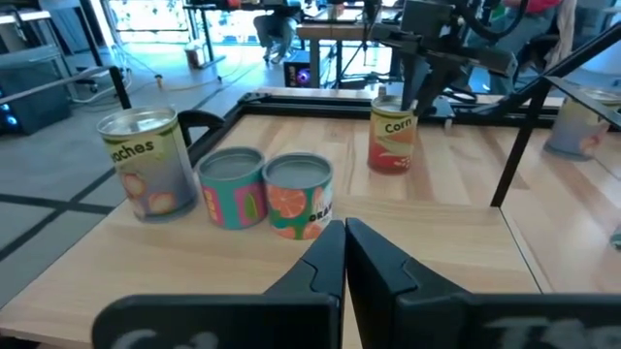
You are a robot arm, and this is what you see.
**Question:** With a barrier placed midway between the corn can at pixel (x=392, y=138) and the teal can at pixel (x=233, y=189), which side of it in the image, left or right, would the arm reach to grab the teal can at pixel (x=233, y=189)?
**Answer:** left

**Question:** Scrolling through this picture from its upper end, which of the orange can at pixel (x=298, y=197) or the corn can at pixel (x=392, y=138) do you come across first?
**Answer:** the corn can

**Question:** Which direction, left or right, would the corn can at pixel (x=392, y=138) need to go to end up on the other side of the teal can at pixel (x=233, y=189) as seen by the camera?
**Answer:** left

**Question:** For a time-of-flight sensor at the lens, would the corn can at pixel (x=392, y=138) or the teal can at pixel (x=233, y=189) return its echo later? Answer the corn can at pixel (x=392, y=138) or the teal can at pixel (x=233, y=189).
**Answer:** the corn can

